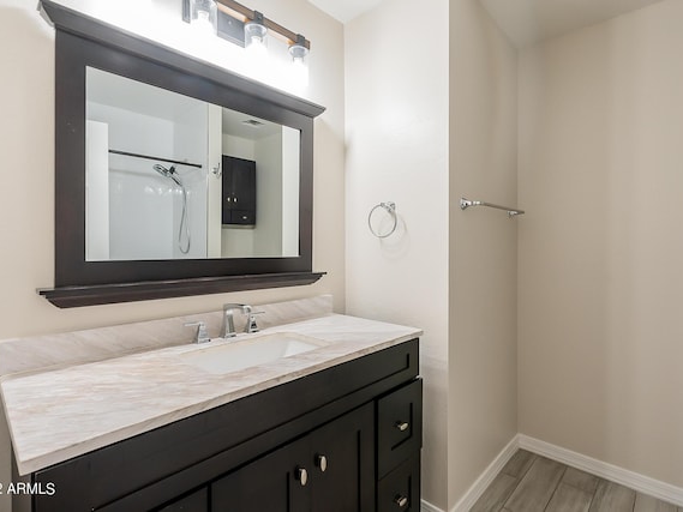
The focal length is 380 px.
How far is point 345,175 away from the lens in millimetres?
2000

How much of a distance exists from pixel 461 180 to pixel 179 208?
1.17 meters

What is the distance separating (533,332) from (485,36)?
1.64 metres

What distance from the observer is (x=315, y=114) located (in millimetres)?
1791

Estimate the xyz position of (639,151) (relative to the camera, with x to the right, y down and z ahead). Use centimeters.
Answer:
(148, -52, 182)

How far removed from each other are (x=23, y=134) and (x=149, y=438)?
3.01ft

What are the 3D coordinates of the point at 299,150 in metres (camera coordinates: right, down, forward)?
(-0.19, -0.49, 1.76)

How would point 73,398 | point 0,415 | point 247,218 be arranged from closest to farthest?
point 73,398
point 0,415
point 247,218

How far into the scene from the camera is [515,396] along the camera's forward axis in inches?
87.7

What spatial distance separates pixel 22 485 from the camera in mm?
727

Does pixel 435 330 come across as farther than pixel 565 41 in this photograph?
No

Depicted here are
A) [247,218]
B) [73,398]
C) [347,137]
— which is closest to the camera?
[73,398]

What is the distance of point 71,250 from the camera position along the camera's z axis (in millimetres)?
1136

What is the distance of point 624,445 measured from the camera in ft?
6.17

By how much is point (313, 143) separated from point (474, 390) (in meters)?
1.42

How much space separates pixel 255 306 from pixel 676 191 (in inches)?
79.2

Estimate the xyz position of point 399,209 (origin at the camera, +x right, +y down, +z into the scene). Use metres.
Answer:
(0.27, -0.22, 1.76)

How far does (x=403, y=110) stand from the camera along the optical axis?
1729 mm

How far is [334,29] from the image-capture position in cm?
195

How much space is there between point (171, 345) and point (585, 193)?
83.6 inches

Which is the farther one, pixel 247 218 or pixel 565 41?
pixel 565 41

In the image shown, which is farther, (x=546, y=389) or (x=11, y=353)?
(x=546, y=389)

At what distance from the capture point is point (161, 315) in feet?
4.39
